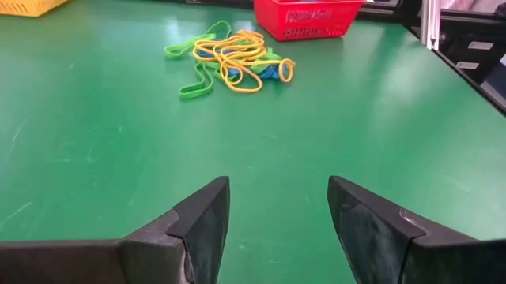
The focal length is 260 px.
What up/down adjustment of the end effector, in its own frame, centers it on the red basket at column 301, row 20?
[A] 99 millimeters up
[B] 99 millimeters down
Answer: [A]
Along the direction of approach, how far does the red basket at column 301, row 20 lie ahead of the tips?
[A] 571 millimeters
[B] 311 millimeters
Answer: [B]
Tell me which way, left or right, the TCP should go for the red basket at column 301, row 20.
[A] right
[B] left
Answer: [A]
